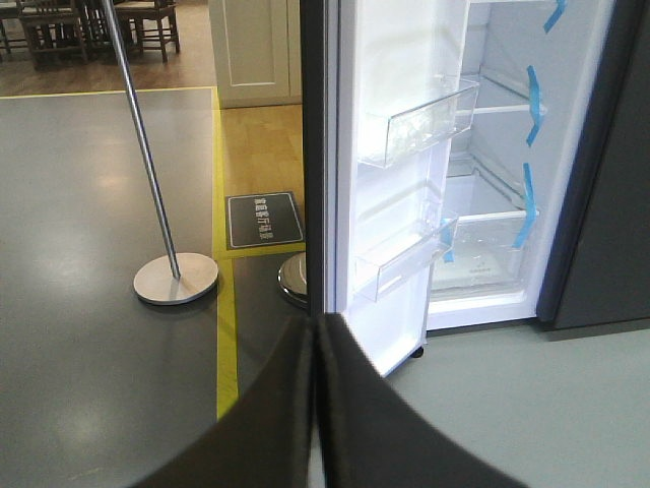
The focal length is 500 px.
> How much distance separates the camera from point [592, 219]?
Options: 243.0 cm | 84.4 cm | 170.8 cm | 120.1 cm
120.1 cm
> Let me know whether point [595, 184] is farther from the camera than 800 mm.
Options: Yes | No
Yes
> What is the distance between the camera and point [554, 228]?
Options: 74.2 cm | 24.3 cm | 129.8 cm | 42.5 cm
129.8 cm
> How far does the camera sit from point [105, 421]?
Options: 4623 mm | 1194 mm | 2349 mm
1194 mm
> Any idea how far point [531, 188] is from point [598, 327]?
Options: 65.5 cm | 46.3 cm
46.3 cm
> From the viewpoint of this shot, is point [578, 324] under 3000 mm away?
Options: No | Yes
Yes
